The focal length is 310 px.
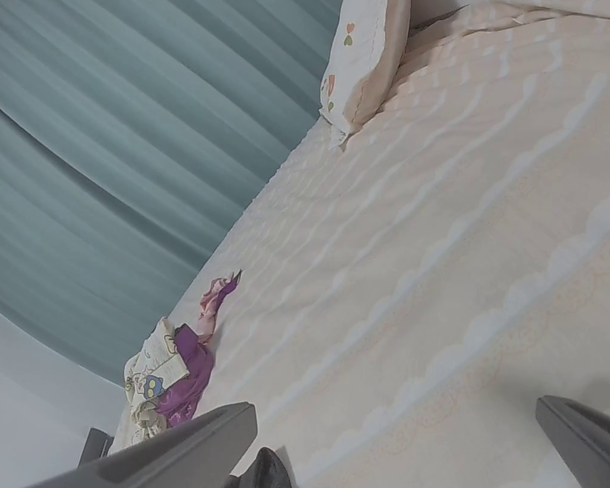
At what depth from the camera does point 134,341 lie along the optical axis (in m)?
2.173

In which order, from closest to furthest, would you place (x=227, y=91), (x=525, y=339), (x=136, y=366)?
(x=525, y=339)
(x=136, y=366)
(x=227, y=91)

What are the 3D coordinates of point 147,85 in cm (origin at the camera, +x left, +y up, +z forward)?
(81.8, 77.4, 145.0)

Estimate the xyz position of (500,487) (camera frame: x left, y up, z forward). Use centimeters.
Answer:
(-7.1, -9.8, 8.6)

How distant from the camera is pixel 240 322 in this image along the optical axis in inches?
19.77

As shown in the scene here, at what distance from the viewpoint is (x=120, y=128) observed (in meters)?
1.550

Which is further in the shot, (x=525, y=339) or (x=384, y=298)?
(x=384, y=298)

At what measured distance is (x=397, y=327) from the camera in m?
0.199

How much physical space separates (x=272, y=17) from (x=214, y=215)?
3.477 ft

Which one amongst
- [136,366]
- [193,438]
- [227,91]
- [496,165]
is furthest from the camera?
[227,91]

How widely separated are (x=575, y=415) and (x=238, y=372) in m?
0.400

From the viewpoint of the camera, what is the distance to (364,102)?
1.774 ft

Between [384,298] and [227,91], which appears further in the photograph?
[227,91]

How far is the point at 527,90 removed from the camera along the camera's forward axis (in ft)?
0.706

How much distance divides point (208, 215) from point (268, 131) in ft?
1.884

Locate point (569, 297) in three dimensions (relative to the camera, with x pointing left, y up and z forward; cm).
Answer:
(-11.6, -2.4, 10.5)

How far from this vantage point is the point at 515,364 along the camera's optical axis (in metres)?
0.113

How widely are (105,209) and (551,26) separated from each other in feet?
6.720

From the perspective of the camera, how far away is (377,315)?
22.4cm

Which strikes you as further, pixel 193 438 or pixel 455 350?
pixel 455 350

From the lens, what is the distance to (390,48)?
495 mm

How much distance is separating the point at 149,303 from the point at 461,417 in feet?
7.256

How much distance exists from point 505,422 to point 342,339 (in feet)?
0.500
